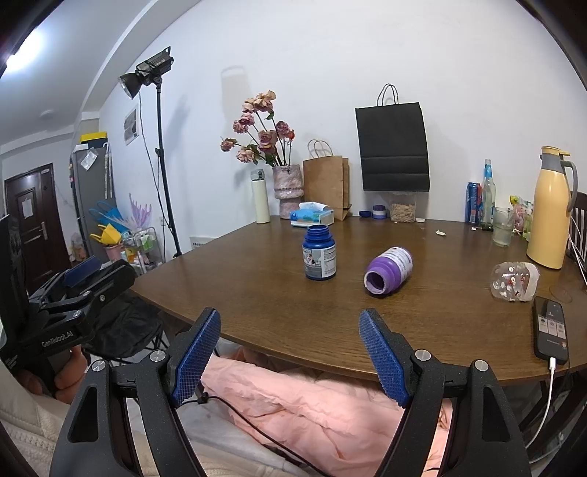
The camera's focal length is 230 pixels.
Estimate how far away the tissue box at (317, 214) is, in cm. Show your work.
Actual size ≈ 16.2 cm
Opposite edges: (290, 214), (334, 214)
Size in the image = 334 − 290 = 44 px
Depth = focal length × actual size / size in the image = 230 × 16.2 / 44 = 84.7 cm
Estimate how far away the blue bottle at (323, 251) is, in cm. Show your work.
Actual size ≈ 6.2 cm
Opposite edges: (302, 253), (335, 251)
Size in the image = √((335 − 302)² + (253 − 251)²) = 33 px
Depth = focal length × actual size / size in the image = 230 × 6.2 / 33 = 43.2 cm
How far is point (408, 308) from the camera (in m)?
0.307
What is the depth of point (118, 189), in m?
2.019
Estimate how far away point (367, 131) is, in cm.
70.9
